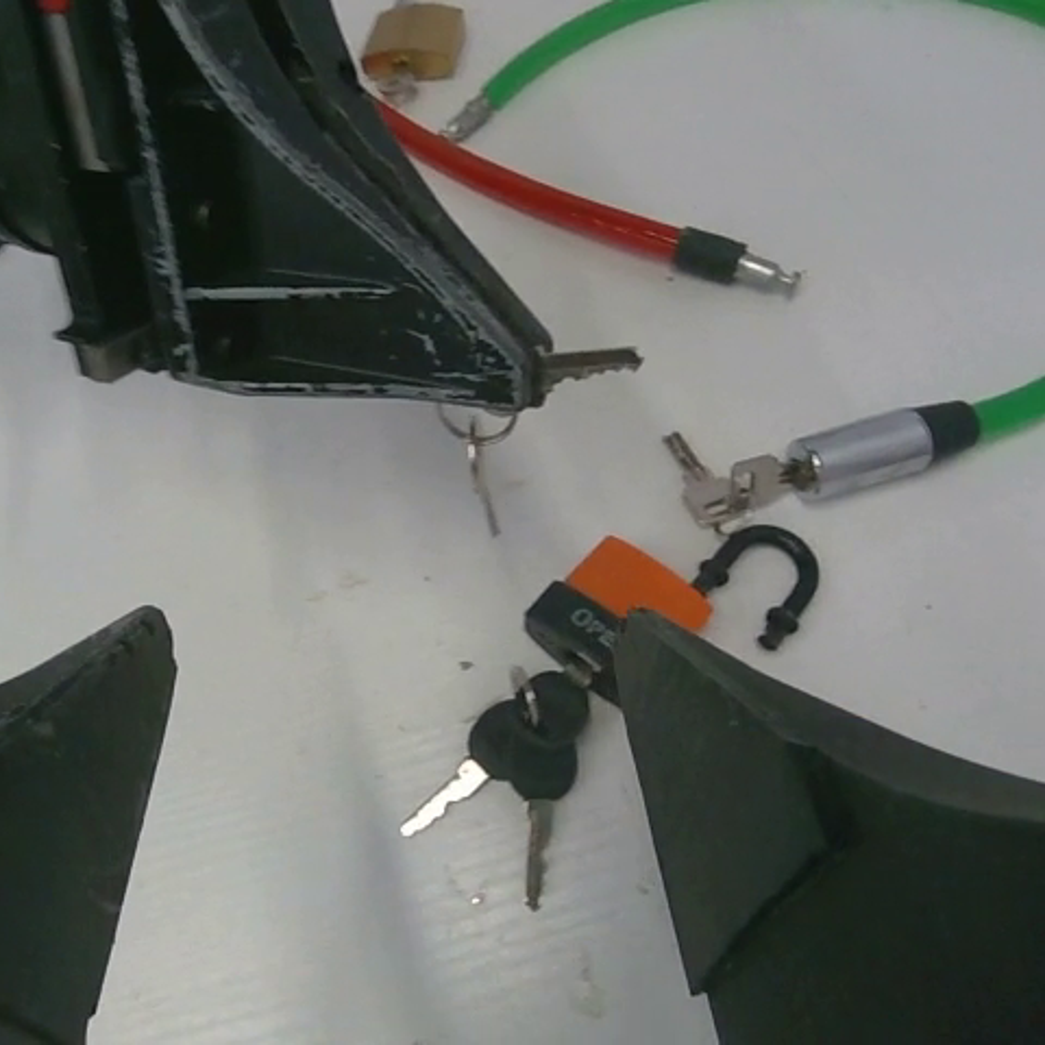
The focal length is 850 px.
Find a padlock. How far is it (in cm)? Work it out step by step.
Location: (416, 38)
Edges: (369, 42), (462, 42)
Apparent size = 462 − 369 = 93 px
Physical size ≈ 4.8 cm
Distance from the camera = focal length × physical size / apparent size = 850 × 4.8 / 93 = 43.9 cm
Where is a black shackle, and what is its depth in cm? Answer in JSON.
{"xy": [784, 615], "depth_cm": 26.5}
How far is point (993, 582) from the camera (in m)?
0.267
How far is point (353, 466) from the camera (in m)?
0.331
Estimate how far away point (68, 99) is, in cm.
17.0
